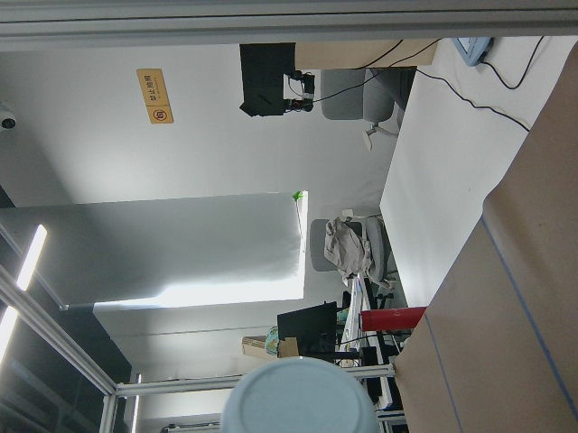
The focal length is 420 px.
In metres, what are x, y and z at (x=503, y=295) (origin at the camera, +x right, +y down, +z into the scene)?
(0.369, 0.139, 0.722)

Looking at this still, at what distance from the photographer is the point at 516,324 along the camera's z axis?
0.688 metres

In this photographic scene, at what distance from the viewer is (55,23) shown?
1.371 feet

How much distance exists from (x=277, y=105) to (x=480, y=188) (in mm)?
626

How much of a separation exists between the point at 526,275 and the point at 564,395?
0.573 feet

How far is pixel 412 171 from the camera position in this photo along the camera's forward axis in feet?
4.608

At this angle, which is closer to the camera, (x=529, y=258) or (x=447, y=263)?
(x=529, y=258)

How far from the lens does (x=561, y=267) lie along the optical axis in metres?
0.575

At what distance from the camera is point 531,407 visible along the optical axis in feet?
2.163

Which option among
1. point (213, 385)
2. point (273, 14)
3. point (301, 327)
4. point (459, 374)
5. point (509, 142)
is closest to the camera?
point (273, 14)

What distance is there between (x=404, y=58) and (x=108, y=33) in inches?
36.78

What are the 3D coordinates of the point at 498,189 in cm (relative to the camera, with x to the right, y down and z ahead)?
(35.5, -4.3, 71.0)

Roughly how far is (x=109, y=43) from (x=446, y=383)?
38.15 inches

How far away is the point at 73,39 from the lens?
0.429 m

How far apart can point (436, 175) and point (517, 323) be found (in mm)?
603

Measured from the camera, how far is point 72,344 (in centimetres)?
103.6

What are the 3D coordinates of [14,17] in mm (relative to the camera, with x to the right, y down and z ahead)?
(-272, -195, 409)

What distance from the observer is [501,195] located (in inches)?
27.73

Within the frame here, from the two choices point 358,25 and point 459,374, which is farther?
point 459,374

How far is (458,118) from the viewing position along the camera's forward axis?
1.057 metres

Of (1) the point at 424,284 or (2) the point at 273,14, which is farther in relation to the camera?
(1) the point at 424,284

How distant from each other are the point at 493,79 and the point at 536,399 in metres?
0.629

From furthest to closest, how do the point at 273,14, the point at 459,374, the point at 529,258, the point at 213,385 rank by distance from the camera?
the point at 213,385
the point at 459,374
the point at 529,258
the point at 273,14
